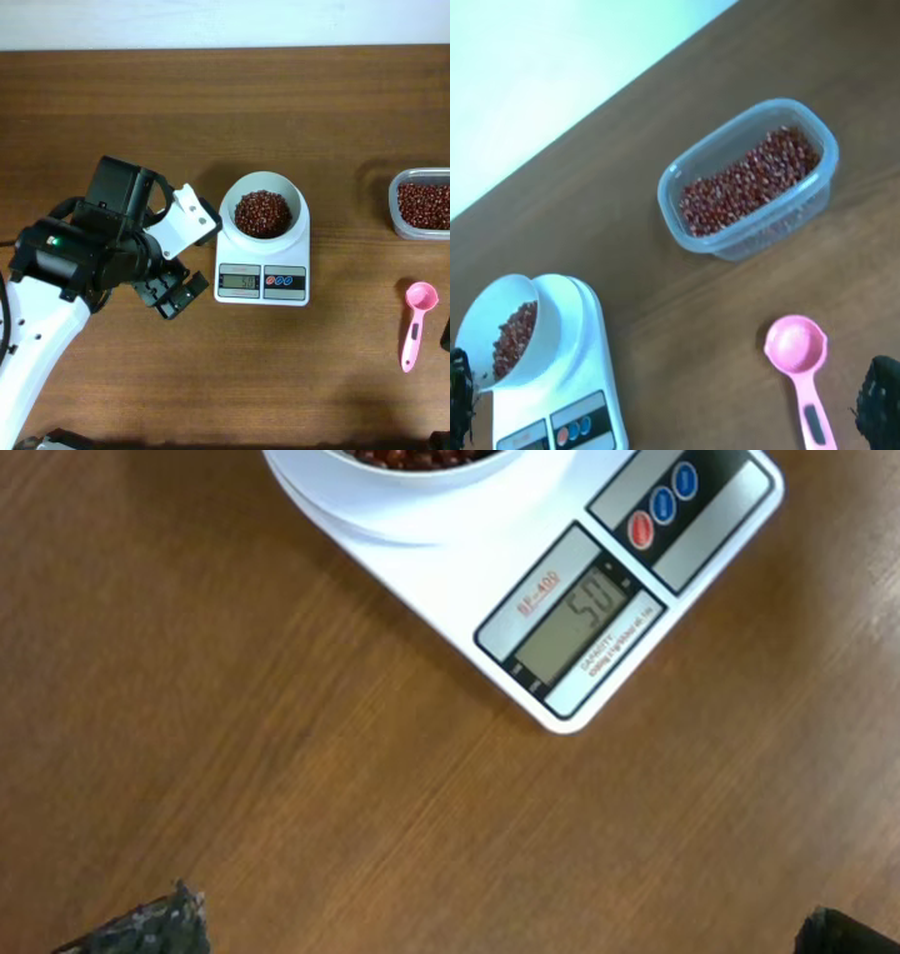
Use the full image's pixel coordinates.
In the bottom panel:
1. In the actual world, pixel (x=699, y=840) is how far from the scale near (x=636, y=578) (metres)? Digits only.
0.122
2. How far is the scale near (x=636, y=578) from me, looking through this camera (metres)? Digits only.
0.267
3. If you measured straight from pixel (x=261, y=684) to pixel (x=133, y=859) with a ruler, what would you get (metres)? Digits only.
0.099
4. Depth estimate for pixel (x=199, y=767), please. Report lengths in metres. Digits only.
0.300
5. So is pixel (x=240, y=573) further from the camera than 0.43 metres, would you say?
no
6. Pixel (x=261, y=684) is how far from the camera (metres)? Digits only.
0.298
